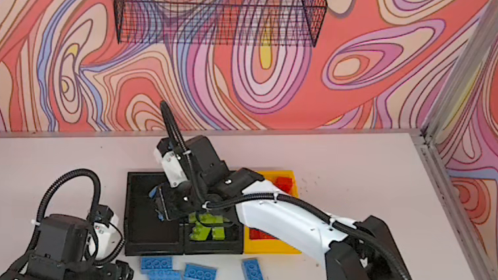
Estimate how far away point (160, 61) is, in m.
1.130
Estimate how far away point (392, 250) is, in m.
0.600
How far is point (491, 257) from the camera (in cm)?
105.3
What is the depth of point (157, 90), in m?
1.190
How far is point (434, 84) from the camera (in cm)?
119.1
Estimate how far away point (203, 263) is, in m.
0.992
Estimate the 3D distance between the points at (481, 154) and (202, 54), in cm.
67.4
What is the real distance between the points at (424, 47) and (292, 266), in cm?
59.7
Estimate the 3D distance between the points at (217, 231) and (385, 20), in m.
0.596
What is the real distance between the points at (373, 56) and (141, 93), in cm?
55.7
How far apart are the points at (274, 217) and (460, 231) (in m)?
0.650
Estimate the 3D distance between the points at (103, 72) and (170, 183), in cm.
40.9
